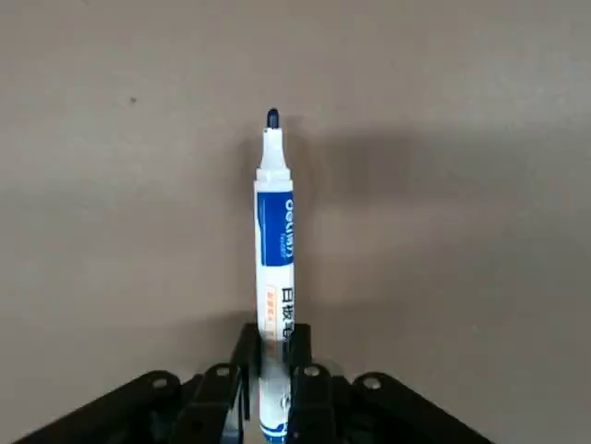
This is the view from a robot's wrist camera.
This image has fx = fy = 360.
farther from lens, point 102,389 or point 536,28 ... point 102,389
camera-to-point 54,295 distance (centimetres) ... 16.4
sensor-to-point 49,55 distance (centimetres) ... 14.6
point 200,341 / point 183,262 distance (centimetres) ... 3.9
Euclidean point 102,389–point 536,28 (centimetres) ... 25.2
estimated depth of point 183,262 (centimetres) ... 16.2
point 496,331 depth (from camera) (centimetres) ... 16.9
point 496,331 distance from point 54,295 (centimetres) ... 20.8
